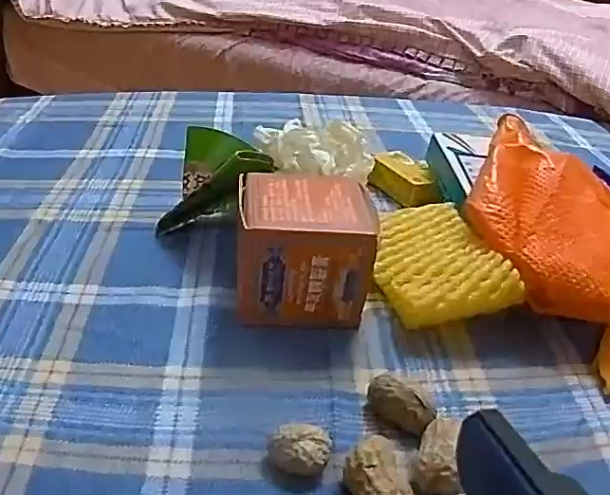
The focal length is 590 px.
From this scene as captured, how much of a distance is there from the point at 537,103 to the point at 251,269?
2.789 ft

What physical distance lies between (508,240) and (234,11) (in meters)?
1.120

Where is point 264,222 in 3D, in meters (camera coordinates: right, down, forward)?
(-0.014, -0.009, 0.203)

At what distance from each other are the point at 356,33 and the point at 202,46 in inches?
13.74

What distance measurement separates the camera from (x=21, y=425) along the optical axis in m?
0.166

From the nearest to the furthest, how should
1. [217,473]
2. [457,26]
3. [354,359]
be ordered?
1. [217,473]
2. [354,359]
3. [457,26]

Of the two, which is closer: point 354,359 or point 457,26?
point 354,359

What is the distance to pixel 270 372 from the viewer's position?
0.202m

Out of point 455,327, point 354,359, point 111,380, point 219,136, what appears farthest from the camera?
point 219,136

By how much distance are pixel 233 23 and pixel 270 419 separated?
116.4 centimetres

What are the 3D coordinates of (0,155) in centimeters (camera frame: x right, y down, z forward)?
(-19.9, -6.2, 34.3)

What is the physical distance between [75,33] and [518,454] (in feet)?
5.275

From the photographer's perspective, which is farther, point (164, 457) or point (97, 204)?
point (97, 204)

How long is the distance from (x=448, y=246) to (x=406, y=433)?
0.094 meters

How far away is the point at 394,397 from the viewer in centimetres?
18.3

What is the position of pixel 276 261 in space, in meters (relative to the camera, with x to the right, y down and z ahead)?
(-0.010, 0.005, 0.207)

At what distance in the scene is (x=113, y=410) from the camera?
178 millimetres

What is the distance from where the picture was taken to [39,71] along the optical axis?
1.573 meters

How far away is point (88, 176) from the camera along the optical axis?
1.062 feet

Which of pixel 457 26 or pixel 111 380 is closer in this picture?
pixel 111 380

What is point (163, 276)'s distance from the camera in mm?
245

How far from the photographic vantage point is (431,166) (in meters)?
0.324

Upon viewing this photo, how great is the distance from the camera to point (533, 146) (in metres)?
0.276
